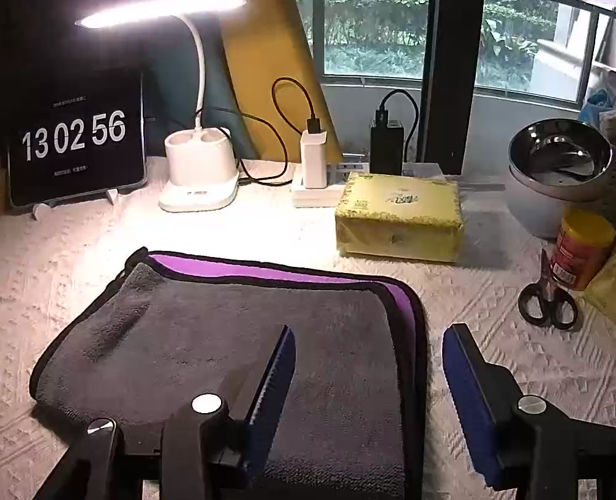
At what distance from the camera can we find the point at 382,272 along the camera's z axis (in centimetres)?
35.1

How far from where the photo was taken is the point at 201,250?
0.40 m

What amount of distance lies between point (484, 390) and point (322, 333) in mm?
215

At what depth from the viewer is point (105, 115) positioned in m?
0.47

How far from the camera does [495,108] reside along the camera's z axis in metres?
1.82

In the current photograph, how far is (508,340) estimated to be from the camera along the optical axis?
0.27 meters

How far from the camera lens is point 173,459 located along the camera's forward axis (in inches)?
2.48

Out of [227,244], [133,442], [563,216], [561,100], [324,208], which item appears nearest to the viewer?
[133,442]

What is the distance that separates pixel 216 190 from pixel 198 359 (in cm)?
25.8

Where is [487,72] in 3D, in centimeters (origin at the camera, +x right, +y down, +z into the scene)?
(108.9, -111.4, 196.9)

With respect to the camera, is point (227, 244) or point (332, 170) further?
point (332, 170)

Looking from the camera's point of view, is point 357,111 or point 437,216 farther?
point 357,111

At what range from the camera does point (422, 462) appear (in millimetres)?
195

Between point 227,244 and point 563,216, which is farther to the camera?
point 227,244

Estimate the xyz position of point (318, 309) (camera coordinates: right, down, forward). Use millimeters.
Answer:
(8, 49, 309)

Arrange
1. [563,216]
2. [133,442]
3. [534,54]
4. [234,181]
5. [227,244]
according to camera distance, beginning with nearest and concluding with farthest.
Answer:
[133,442], [563,216], [227,244], [234,181], [534,54]

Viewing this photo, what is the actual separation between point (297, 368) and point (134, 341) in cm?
14.1

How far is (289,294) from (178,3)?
0.894 feet

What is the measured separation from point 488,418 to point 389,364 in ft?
0.63

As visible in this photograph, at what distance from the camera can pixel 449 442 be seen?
0.21 m

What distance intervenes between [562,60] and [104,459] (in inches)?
99.93

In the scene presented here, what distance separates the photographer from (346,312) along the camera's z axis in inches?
11.94

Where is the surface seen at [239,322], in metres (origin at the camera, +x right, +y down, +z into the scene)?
(-0.057, 0.059, 0.303)
